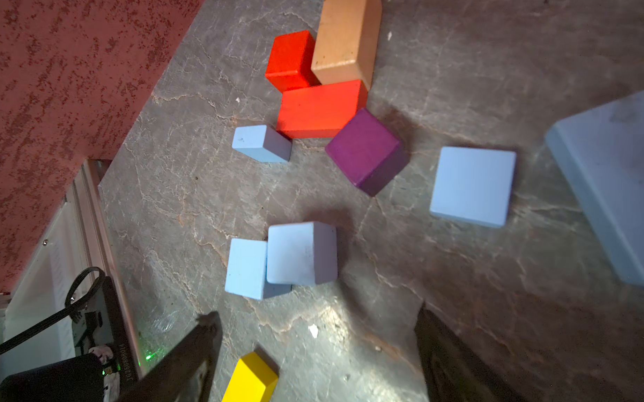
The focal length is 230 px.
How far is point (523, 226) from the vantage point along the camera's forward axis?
0.108m

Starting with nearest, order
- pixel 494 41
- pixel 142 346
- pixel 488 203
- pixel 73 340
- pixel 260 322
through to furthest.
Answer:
pixel 488 203 → pixel 494 41 → pixel 260 322 → pixel 142 346 → pixel 73 340

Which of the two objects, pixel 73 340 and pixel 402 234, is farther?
pixel 73 340

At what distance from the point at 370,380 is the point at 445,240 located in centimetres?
7.8

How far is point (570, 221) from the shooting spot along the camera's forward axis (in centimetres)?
10.2

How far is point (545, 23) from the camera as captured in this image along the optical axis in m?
0.117

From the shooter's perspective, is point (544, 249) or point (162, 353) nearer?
point (544, 249)

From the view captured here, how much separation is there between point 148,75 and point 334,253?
40.5cm

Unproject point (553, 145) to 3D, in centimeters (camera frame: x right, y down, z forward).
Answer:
(10.0, -2.2, 10.4)

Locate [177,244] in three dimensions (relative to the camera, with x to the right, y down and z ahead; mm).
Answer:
(-135, 37, 216)

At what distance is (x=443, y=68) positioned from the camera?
0.135 metres

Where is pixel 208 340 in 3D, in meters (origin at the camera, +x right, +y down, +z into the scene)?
(-0.041, 0.047, 0.085)

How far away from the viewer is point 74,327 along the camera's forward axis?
0.827ft

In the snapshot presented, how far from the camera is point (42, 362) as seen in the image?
0.963 feet

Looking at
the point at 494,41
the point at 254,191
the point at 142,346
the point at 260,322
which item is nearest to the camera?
the point at 494,41

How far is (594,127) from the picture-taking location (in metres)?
0.092

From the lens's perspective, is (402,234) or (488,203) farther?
(402,234)

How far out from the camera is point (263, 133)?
0.150 m

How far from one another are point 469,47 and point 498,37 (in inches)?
0.53

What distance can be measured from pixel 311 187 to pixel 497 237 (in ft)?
0.344

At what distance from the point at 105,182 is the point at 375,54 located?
14.56 inches

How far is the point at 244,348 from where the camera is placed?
0.539 feet

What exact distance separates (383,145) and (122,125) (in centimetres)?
44.3
